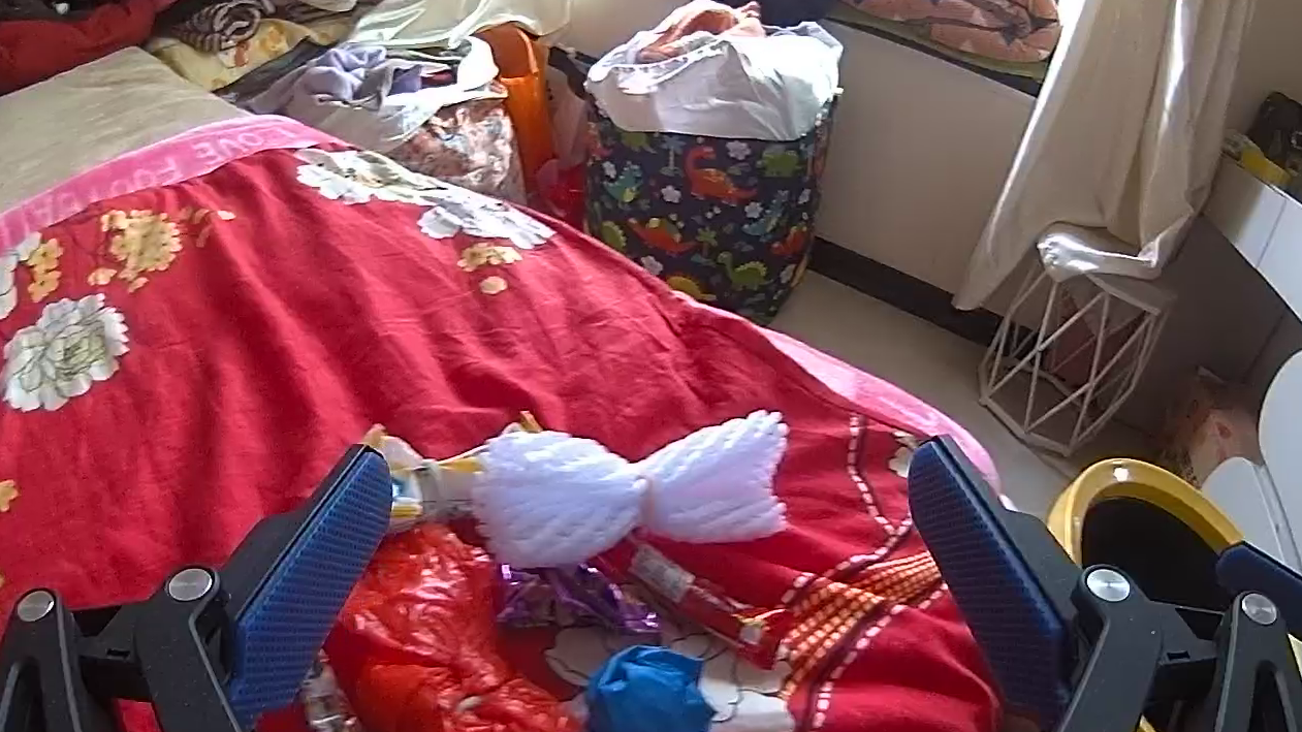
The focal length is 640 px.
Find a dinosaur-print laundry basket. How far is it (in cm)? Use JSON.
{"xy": [713, 216], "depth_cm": 122.4}
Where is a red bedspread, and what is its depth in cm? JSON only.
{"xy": [117, 384], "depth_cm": 27.4}
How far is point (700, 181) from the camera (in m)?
1.194
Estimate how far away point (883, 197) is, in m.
1.472
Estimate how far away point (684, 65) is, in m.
1.107
